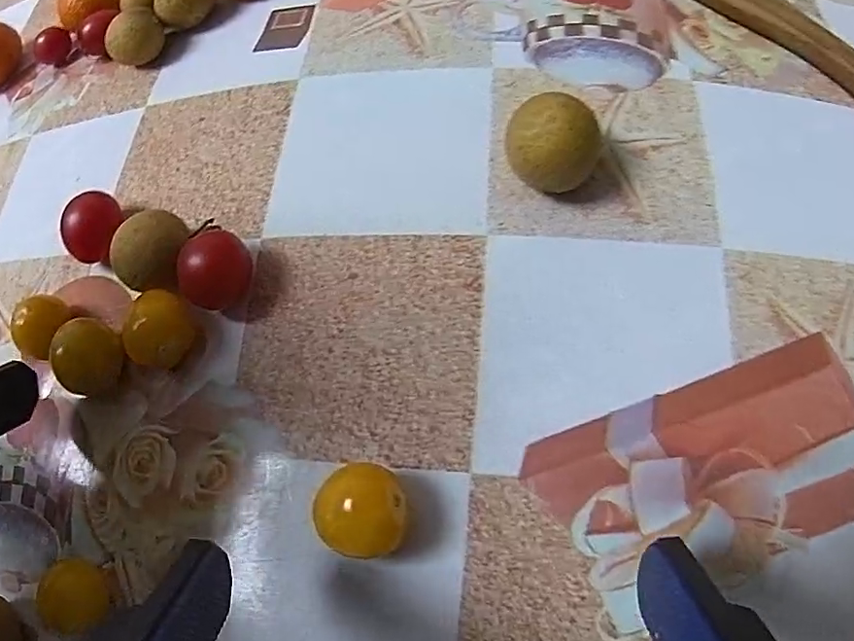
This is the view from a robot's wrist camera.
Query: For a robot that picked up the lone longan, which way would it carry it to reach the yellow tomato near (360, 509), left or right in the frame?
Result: left
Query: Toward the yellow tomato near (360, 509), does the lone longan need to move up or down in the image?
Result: down
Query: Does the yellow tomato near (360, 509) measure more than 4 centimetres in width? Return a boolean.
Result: false
